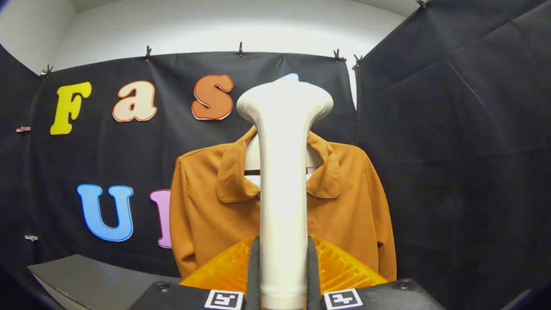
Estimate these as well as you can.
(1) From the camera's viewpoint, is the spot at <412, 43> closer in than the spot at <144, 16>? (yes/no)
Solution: Yes
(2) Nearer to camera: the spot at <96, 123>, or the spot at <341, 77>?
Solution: spot at <96, 123>
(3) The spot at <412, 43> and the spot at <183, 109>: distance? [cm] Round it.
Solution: 107
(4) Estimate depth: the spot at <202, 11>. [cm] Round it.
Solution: 109
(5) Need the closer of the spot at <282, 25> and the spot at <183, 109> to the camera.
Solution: spot at <183, 109>
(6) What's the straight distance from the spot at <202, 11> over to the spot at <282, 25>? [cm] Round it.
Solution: 55
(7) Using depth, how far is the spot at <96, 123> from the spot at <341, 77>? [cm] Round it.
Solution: 136
